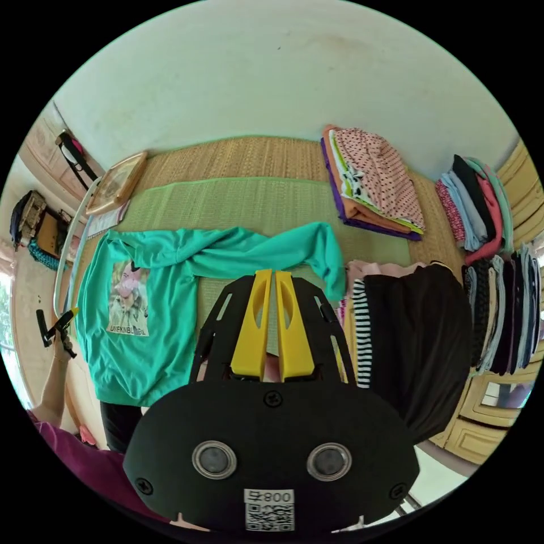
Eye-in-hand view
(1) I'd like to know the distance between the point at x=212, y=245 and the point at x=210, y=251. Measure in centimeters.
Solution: ~1.9 centimeters.
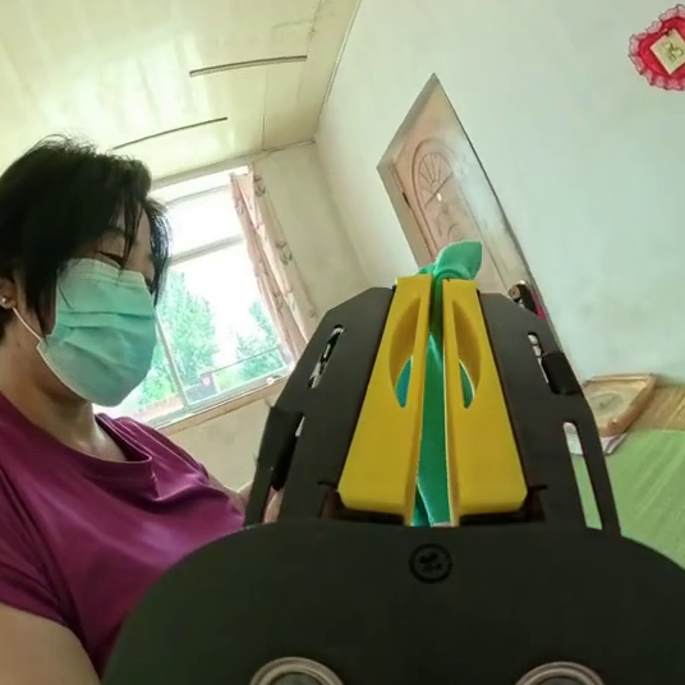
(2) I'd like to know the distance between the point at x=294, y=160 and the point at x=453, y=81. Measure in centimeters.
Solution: ~218.7 centimeters.
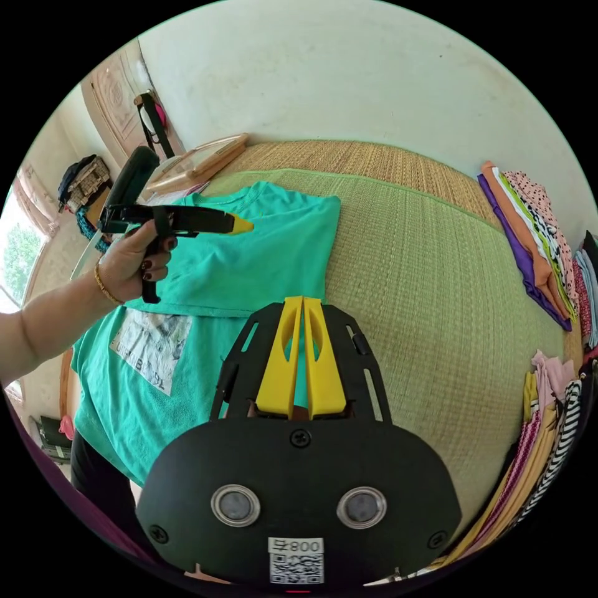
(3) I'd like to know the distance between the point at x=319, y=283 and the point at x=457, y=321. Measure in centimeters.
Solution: ~17.8 centimeters.
